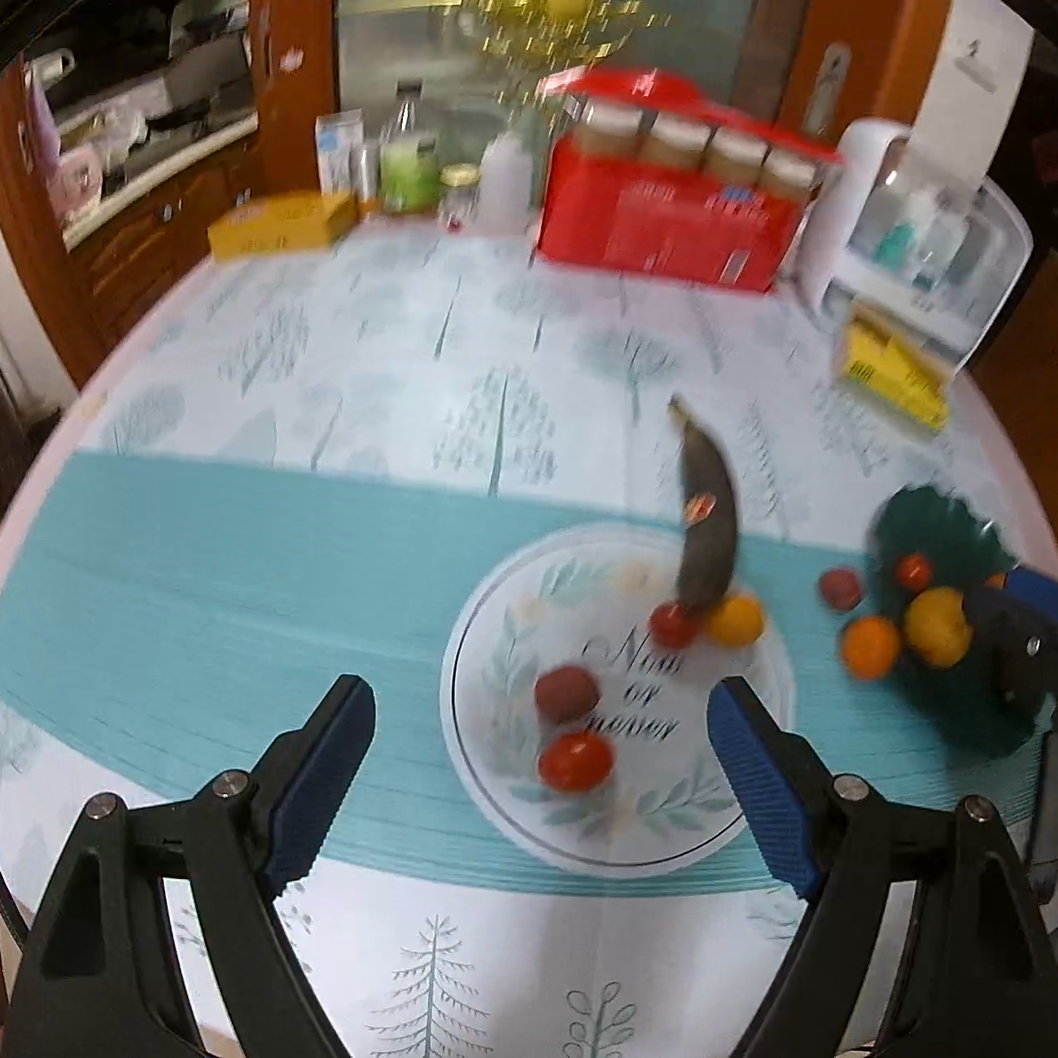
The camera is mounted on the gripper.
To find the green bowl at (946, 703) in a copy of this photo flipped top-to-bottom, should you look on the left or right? Right
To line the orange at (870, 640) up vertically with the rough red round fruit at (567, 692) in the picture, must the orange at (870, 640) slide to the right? No
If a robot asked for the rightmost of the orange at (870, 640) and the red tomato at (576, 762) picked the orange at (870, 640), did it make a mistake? No
